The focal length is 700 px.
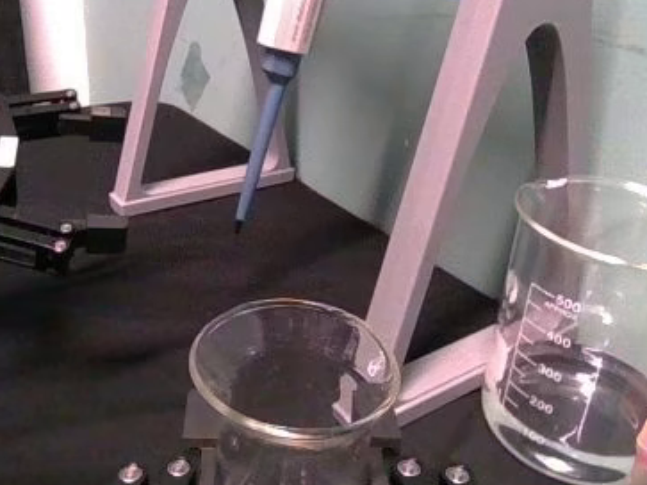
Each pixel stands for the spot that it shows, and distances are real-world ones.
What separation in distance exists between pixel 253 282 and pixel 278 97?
0.14m

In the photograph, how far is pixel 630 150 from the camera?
379mm

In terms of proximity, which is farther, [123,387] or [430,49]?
[430,49]

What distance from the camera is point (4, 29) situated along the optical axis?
0.93m

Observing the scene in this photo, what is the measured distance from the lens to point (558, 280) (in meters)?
0.30

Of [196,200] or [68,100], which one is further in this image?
[196,200]

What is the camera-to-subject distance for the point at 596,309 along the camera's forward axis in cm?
29.7

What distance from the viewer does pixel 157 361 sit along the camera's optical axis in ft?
1.27

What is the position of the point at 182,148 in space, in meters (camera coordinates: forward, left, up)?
(0.680, 0.139, 0.093)

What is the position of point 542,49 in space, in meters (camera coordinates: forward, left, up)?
(0.324, -0.099, 0.088)

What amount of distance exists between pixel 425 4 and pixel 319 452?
0.39 meters

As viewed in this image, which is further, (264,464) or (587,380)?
(587,380)

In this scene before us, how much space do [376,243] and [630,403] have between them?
0.810ft

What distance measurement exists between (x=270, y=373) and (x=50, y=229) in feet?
0.56

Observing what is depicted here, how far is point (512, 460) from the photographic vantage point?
0.35 meters

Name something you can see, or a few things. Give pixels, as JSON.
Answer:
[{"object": "glass beaker", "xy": [612, 328]}, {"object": "pipette stand", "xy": [503, 102]}]

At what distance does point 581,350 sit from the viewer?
1.010ft

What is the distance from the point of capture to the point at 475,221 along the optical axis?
47.9 cm
